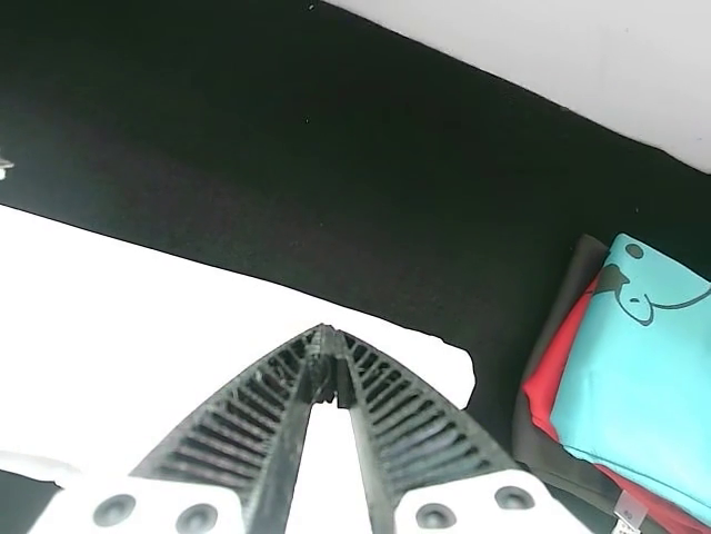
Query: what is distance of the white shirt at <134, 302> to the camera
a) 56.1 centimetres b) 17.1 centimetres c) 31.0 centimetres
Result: c)
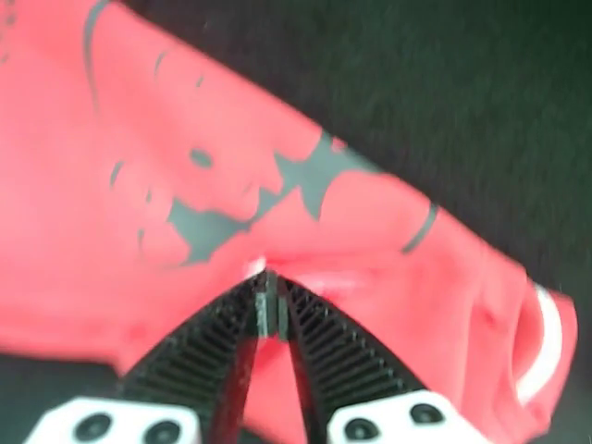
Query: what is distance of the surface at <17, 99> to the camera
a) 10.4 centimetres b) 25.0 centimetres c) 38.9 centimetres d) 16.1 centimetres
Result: d)
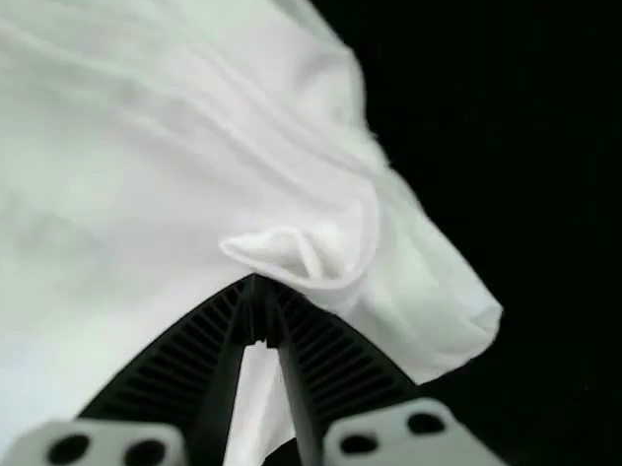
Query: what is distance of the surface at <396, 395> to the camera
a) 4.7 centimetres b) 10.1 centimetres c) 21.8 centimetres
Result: b)
